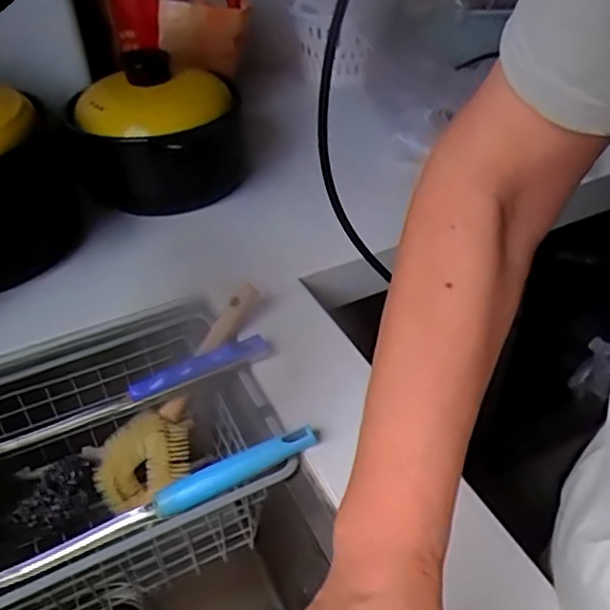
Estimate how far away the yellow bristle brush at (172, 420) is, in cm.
57.4
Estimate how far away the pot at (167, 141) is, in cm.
73.0
